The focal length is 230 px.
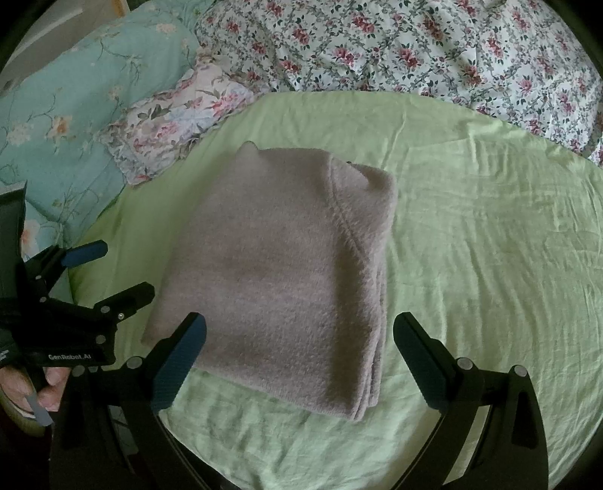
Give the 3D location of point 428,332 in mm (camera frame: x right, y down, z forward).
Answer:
(124, 80, 187)

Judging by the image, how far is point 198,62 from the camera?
475 millimetres

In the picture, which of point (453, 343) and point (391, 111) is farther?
point (391, 111)

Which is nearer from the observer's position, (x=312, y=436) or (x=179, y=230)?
(x=312, y=436)

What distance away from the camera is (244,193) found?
253 mm

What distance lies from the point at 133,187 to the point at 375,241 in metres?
0.602

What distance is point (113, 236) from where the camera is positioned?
0.380 m

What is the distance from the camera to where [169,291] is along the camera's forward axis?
0.206 metres

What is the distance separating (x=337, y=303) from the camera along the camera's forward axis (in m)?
0.180

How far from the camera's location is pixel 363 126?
372 millimetres

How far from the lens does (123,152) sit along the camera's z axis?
45.5 cm

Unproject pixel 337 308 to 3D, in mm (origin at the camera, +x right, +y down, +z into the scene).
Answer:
(31, 47, 178)

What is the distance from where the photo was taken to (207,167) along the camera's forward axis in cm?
44.0

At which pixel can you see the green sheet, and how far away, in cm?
(490, 245), 21.4 cm

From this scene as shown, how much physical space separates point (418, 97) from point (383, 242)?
1.380 feet

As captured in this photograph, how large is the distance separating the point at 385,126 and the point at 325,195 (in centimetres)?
25.1

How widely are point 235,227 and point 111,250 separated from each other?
0.345 m

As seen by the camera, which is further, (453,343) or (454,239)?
(454,239)
